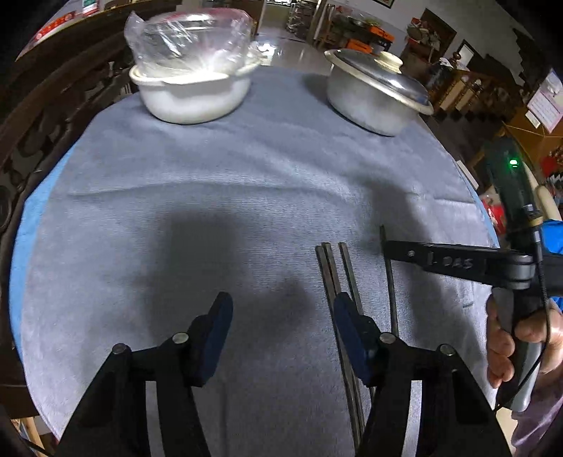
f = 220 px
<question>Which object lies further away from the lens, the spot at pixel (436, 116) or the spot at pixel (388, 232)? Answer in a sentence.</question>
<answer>It would be the spot at pixel (436, 116).</answer>
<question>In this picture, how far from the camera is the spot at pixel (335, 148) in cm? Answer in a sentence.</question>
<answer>The spot at pixel (335, 148) sits about 27.7 cm away.</answer>
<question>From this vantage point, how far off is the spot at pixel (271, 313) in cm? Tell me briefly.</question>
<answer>Maybe 16.9 cm.</answer>
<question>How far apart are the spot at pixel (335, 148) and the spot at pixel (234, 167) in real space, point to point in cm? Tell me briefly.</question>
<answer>Just about 14.7 cm.</answer>
